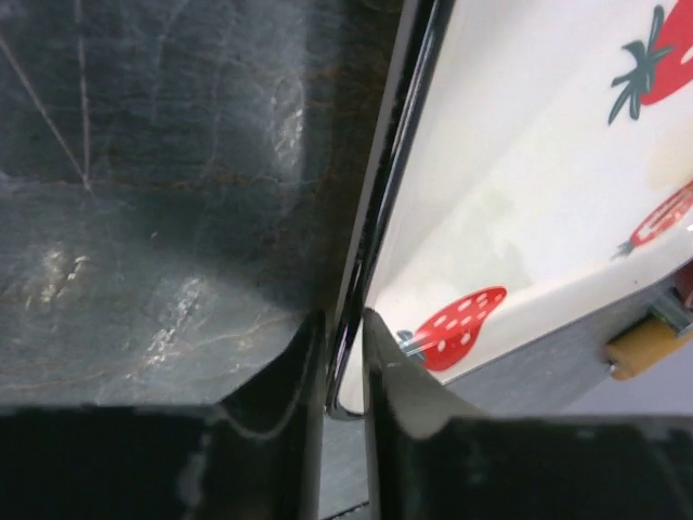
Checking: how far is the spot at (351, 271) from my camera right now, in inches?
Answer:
roughly 5.1in
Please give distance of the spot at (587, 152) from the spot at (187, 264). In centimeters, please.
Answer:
roughly 13.0cm
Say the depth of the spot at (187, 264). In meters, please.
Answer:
roughly 0.107m
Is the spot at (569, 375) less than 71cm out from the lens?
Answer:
yes
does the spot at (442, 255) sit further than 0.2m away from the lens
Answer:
no
